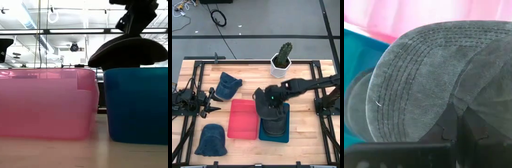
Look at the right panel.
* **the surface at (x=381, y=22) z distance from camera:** 30.2 cm
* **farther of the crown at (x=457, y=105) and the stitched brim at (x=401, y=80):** the stitched brim
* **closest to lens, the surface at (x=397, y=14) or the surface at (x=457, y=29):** the surface at (x=457, y=29)
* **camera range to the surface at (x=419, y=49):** 11.9 cm
